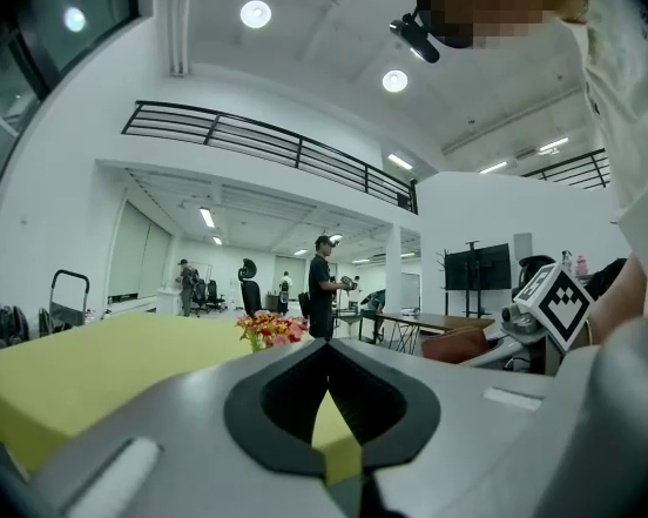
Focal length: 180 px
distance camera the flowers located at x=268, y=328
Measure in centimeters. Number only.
36.2
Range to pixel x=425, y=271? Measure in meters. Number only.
3.622
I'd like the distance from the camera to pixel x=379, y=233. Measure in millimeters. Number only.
4573
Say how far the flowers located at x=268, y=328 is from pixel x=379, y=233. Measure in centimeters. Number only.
458.5
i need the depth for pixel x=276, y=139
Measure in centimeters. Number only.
265.7
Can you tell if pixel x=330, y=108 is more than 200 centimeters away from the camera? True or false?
true
